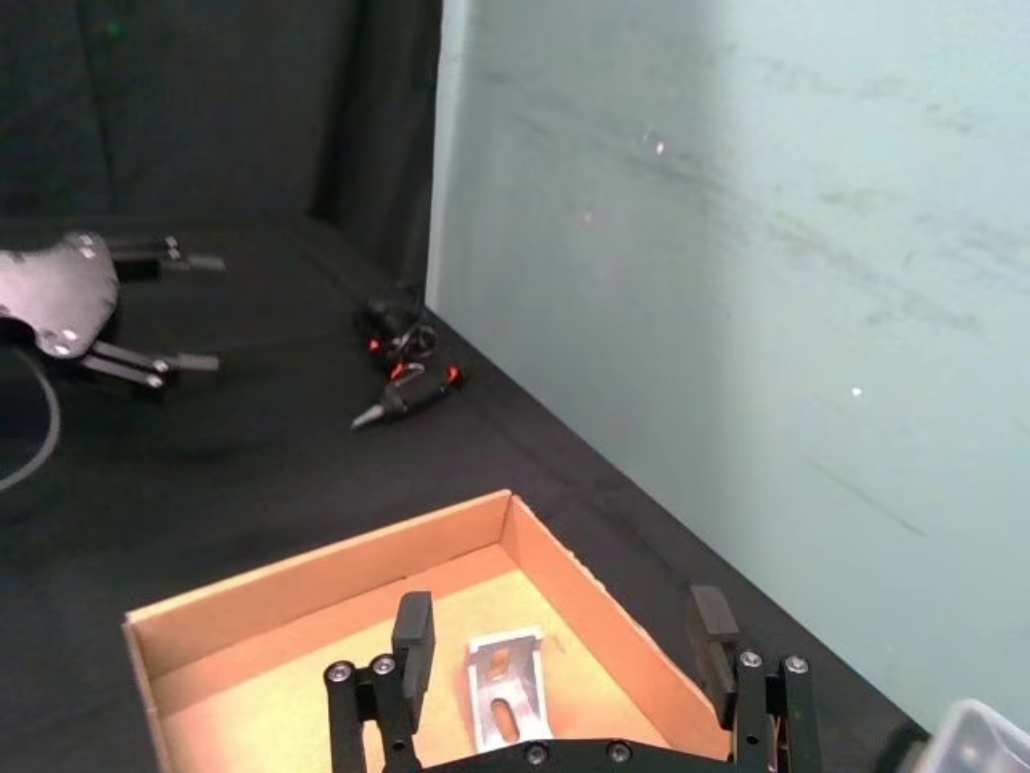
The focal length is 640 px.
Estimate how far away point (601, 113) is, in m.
0.797
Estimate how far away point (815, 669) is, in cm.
36.1
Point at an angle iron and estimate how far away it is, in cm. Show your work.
Pixel: (506, 675)
Endpoints: (470, 693), (542, 686)
Apparent size = √((542 - 470)² + (693 - 686)²) = 72 px
Real size ≈ 3.4 cm
Distance = focal length · real size / apparent size = 640 · 3.4 / 72 = 30.2 cm
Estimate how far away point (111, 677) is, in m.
0.277
